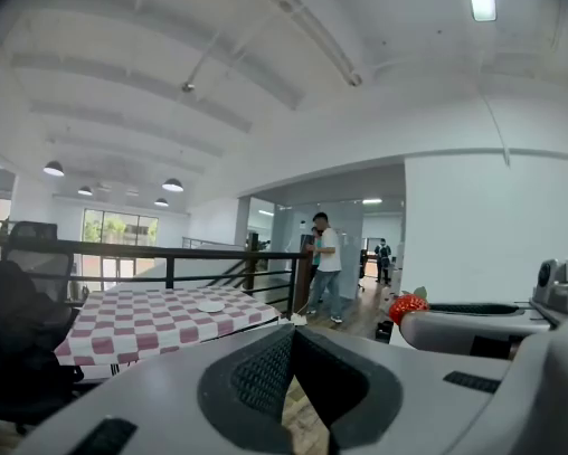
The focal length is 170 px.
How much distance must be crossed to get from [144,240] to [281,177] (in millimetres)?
6109

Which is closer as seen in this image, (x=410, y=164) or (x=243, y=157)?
(x=410, y=164)

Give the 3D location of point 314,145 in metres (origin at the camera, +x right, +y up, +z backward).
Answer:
(0.435, 1.194, -2.332)

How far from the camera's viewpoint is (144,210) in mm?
5401

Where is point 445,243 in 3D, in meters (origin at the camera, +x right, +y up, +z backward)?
(1.426, -0.109, -1.131)

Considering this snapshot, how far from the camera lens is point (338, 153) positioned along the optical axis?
203.7cm

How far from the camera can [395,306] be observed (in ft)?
0.361

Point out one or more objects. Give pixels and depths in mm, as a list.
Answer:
- plate (210, 307): 834 mm
- strawberry (406, 305): 104 mm

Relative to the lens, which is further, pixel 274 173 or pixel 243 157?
pixel 243 157

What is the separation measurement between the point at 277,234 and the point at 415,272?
416.6 cm

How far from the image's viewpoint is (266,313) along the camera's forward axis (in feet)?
2.916

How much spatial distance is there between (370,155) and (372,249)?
4113 mm

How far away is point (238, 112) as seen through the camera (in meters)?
3.214

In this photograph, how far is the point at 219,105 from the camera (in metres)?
2.997

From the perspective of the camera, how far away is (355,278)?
3547 millimetres

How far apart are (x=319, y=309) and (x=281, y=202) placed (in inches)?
129.31

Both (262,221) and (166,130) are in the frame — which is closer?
(166,130)

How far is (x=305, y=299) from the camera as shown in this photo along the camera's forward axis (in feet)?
7.194
